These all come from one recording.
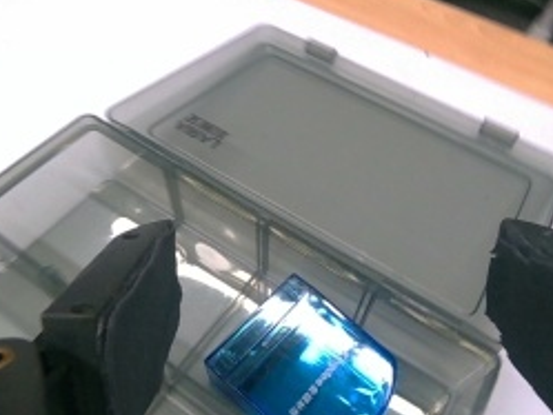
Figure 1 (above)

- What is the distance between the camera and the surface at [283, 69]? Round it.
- It's 0.30 metres away.
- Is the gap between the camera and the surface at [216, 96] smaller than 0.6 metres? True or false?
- true
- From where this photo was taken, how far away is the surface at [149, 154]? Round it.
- Its depth is about 0.21 metres.
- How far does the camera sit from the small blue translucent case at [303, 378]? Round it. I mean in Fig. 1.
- Its depth is about 0.17 metres.
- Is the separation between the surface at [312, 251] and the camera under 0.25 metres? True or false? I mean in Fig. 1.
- true
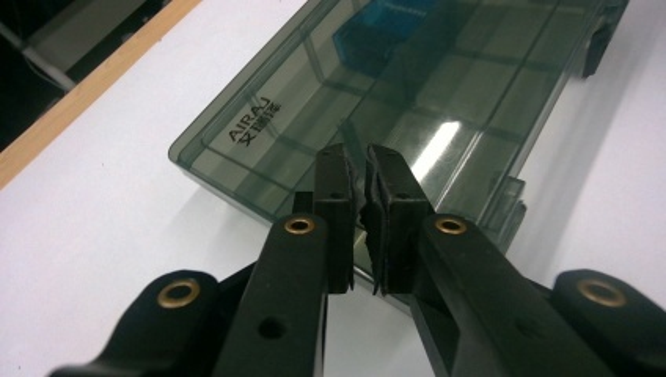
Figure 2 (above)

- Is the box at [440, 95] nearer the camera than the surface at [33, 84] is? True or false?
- true
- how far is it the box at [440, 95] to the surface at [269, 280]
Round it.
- The distance is about 0.16 metres.
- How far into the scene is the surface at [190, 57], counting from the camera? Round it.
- 0.29 metres or so.
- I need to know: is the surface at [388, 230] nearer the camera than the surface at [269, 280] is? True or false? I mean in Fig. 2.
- false
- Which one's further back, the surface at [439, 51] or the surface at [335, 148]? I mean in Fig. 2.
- The surface at [439, 51] sits farther back.
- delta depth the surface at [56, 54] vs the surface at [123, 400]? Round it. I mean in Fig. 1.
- by 0.24 metres
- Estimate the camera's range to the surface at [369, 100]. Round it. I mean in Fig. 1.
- Maybe 0.29 metres.
